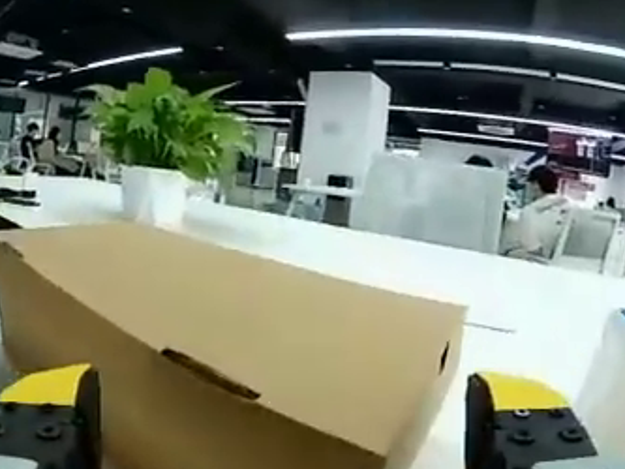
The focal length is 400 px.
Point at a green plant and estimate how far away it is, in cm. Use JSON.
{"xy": [152, 124], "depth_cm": 74.3}
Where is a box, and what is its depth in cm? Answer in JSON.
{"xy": [273, 393], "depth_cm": 10.1}
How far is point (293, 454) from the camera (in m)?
0.090
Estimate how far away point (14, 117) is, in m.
5.021
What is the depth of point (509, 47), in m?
3.753
